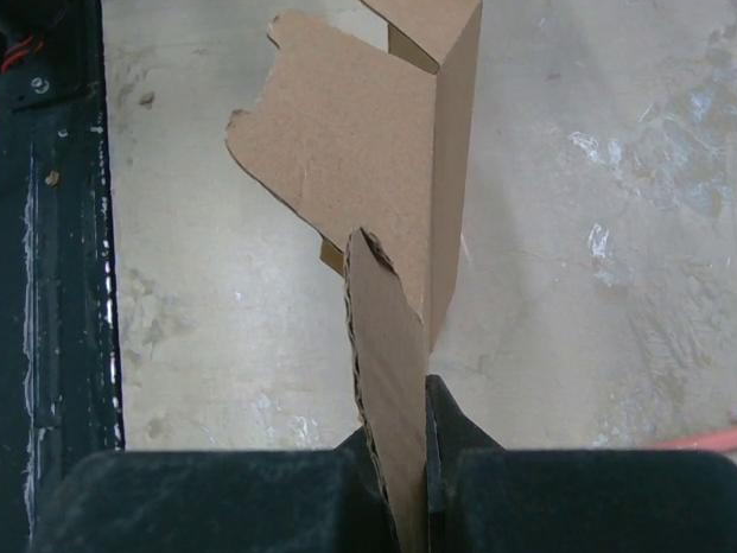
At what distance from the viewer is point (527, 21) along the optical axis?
40.4 centimetres

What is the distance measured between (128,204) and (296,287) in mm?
167

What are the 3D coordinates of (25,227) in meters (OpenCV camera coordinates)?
(-0.276, -0.040, 0.449)

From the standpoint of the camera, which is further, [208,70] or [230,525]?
[208,70]

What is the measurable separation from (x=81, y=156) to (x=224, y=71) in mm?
141

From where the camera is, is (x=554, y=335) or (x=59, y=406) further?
(x=59, y=406)

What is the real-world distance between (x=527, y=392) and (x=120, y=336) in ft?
0.984

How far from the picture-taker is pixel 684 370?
0.301 m

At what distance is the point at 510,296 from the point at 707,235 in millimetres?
139

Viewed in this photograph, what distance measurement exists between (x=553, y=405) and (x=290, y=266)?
20.9 cm

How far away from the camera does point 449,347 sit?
0.342m

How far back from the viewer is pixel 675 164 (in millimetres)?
341

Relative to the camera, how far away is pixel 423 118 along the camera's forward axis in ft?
0.475

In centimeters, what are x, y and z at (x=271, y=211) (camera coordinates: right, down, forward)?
(-7.3, -5.0, 40.7)

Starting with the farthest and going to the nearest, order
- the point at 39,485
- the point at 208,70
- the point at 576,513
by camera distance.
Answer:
the point at 208,70 → the point at 39,485 → the point at 576,513

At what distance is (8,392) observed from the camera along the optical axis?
40.5cm

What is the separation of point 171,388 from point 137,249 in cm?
11.7

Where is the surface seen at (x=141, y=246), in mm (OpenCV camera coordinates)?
(-176, -24, 426)

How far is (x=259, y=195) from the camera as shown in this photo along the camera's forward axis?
415mm

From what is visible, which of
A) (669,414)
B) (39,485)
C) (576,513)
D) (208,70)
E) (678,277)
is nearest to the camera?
(576,513)

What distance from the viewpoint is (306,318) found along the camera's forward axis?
0.374m

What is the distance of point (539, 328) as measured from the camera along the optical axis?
331 mm

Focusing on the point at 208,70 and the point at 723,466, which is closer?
the point at 723,466
